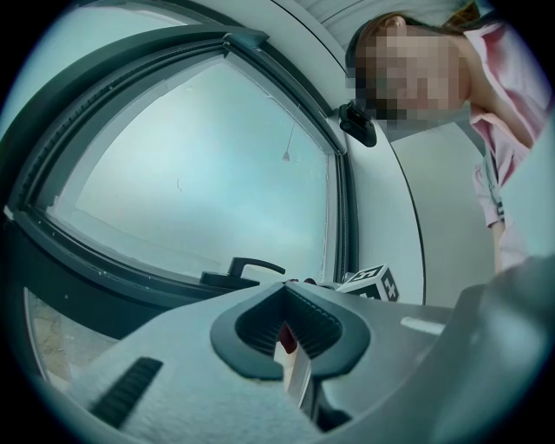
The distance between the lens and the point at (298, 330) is 87 mm.
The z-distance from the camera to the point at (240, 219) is 295 mm.
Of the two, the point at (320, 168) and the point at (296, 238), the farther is the point at (320, 168).
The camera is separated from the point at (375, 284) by 139 mm.
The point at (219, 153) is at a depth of 281 mm.
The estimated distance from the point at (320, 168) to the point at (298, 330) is 678 mm.
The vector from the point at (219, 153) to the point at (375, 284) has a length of 394 mm.
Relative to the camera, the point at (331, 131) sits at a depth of 588 mm.
